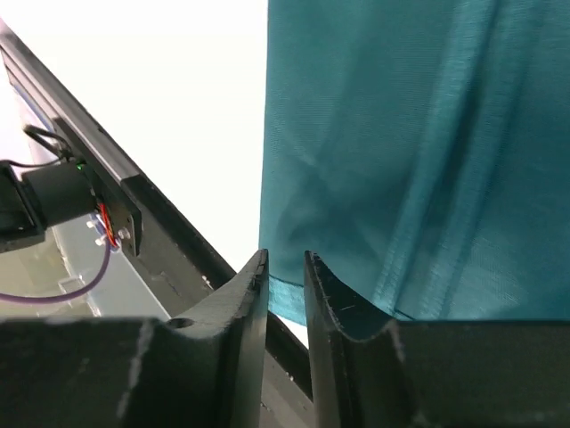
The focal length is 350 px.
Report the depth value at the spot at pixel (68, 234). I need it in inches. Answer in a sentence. From where the picture was taken, the spot at pixel (68, 234) is about 27in away.
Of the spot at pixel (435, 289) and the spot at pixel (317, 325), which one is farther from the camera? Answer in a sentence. Of the spot at pixel (317, 325) and the spot at pixel (435, 289), the one sitting further away is the spot at pixel (435, 289).
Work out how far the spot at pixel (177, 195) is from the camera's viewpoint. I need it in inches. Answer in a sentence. The camera is separated from the spot at pixel (177, 195) by 11in.
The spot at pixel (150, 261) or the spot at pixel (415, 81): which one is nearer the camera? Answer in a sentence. Comparing how far the spot at pixel (150, 261) and the spot at pixel (415, 81) are from the camera, the nearer is the spot at pixel (415, 81).
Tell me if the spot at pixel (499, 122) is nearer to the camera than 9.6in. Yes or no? Yes
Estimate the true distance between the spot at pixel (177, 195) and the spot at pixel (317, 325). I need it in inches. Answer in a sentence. The distance from the spot at pixel (177, 195) to the spot at pixel (317, 325) is 9in.
